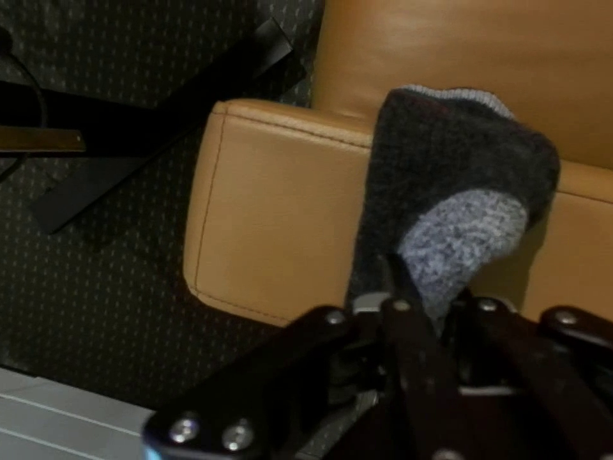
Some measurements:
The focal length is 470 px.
Of the two, point [243, 238] and point [487, 436], the farther is point [243, 238].
In this image, the depth of point [32, 347] is roughly forty-five inches.
Comparing point [542, 351] and point [606, 305], the smaller distance from the camera belongs to point [542, 351].
Point [583, 277] has a depth from the camera of eight inches.
The estimated depth of point [158, 200] from the camera is forty inches.
